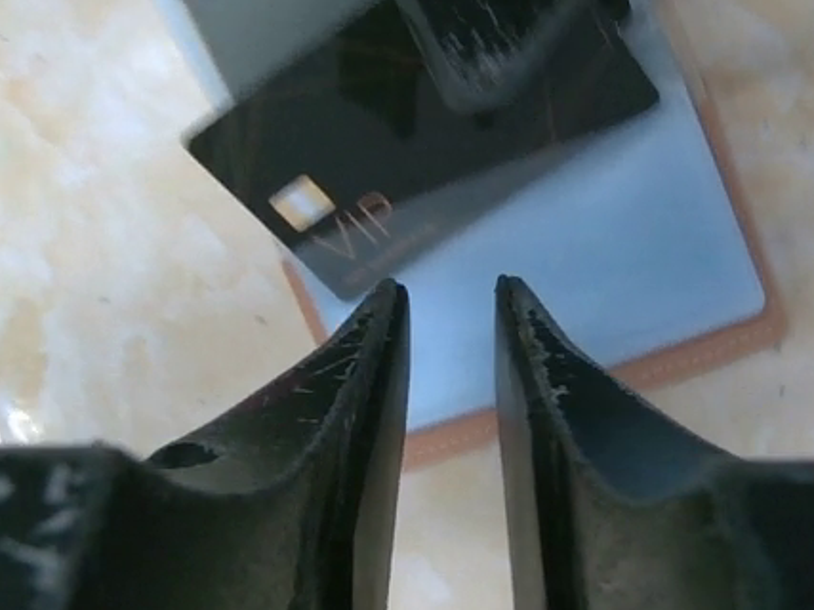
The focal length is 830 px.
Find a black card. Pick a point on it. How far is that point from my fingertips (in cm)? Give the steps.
Where the fingertips would meet: pixel (451, 299), depth ≈ 14.9 cm
Black card: pixel (357, 164), depth ≈ 17.9 cm
Forward = object depth − fingertip depth = 17.9 − 14.9 = 3.0 cm
Right of the fingertips ≈ -2.1 cm
Down from the fingertips ≈ -2.5 cm
Straight-line distance = √(forward² + right² + down²) = √(3.0² + (-2.1)² + (-2.5)²) = 4.4 cm
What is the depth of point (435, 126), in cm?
17.6
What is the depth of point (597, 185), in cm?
17.7
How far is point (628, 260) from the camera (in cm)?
17.9
